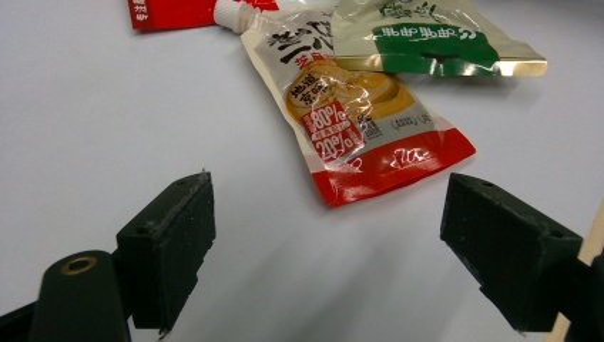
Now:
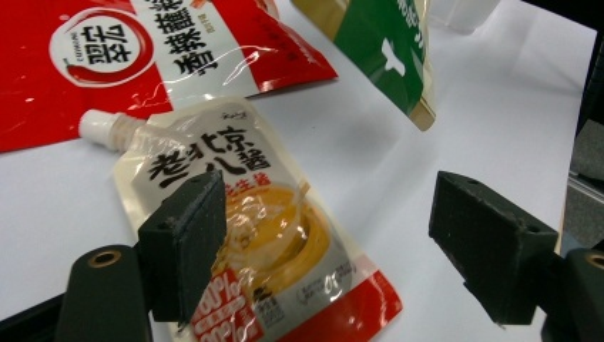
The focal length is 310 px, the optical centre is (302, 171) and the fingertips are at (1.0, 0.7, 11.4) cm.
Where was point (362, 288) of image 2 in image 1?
[442, 133]
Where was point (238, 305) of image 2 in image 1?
[344, 126]
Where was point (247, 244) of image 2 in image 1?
[351, 87]
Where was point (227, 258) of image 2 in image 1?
[335, 94]
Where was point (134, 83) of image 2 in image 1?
out of view
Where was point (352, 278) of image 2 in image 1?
[434, 125]
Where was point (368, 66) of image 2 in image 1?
out of view
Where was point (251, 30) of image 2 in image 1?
out of view
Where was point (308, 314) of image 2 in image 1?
[400, 136]
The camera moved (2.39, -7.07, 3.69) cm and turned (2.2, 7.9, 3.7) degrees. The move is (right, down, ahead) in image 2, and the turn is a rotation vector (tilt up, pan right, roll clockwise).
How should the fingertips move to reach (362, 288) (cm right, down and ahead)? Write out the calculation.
Match in image 1: (442, 133)
Lens distortion: small
Without the rotation = (442, 133) rotated by (-2.2, -7.9, -3.7) degrees = (391, 139)
Shift in y = 139 − 288 = -149 px
Pixels from centre = 139 − 171 = -32 px
Depth = (focal length × move down − pixels from centre × move ahead) / shift = (310 × (-7.07) − (-32) × 3.69) / (-149) = (-2191.7 − (-118.08)) / (-149) = -2073.62 / (-149) = 13.9 cm
Right of the camera = (x − centre x) × depth / focal length = (362 − 302) × 13.9 / 310 = 2.7 cm
Down from the camera = (y − centre y) × depth / focal length = (288 − 171) × 13.9 / 310 = 5.2 cm
From the fingertips = (right, down, depth) − fingertips = (2.7, 5.2, 13.9) − (1.0, 0.7, 11.4) = (1.7, 4.5, 2.5) cm
Would the fingertips close on that exact spot? no
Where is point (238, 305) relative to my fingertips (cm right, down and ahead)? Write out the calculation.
Match in image 1: (344, 126)
Lens distortion: small
Without the rotation = (344, 126) rotated by (-2.2, -7.9, -3.7) degrees = (298, 137)
Shift in y = 137 − 305 = -168 px
Pixels from centre = 137 − 171 = -34 px
Depth = (focal length × move down − pixels from centre × move ahead) / shift = (310 × (-7.07) − (-34) × 3.69) / (-168) = (-2191.7 − (-125.46)) / (-168) = -2066.24 / (-168) = 12.3 cm
Right of the camera = (x − centre x) × depth / focal length = (238 − 302) × 12.3 / 310 = -2.5 cm
Down from the camera = (y − centre y) × depth / focal length = (305 − 171) × 12.3 / 310 = 5.3 cm
From the fingertips = (right, down, depth) − fingertips = (-2.5, 5.3, 12.3) − (1.0, 0.7, 11.4) = (-3.5, 4.6, 0.9) cm
Would the fingertips close on that exact spot? no
